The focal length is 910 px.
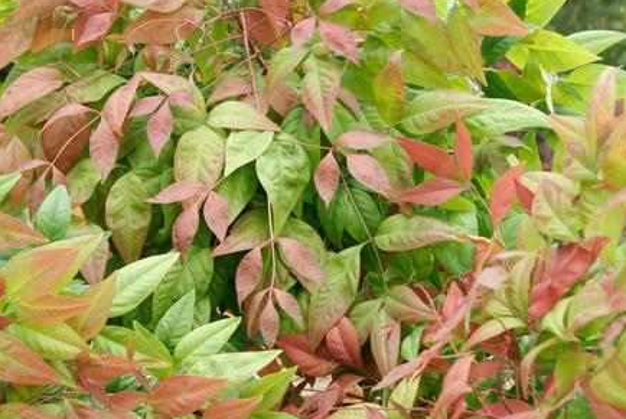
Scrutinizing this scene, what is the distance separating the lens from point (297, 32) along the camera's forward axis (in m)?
1.04

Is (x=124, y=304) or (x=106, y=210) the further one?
(x=106, y=210)

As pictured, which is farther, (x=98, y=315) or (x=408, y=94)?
(x=408, y=94)

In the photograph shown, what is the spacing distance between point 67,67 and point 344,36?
410mm

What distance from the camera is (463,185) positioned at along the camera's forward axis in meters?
0.94

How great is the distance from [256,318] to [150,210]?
20 cm

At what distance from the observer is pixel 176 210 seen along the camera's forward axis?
117 centimetres

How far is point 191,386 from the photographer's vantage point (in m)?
0.87

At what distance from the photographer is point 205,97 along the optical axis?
4.05 ft

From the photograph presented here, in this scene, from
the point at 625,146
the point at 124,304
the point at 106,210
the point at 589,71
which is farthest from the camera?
the point at 589,71

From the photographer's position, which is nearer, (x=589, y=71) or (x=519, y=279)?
(x=519, y=279)

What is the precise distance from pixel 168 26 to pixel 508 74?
0.54 m

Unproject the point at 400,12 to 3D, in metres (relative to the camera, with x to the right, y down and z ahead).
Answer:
(0.11, -0.25, 1.16)

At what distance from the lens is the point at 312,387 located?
1211 mm

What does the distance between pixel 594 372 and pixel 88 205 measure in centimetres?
75

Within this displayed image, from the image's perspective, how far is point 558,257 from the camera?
77 cm

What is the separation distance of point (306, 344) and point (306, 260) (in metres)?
0.11

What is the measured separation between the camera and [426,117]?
1.07 m

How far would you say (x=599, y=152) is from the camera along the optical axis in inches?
31.0

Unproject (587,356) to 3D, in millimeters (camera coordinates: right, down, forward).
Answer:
(208, 111, 711)

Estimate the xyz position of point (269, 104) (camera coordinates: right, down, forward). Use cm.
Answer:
(-6, -14, 117)

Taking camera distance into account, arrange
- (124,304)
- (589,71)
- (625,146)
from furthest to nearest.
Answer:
(589,71)
(124,304)
(625,146)

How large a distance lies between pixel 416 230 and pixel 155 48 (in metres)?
0.41
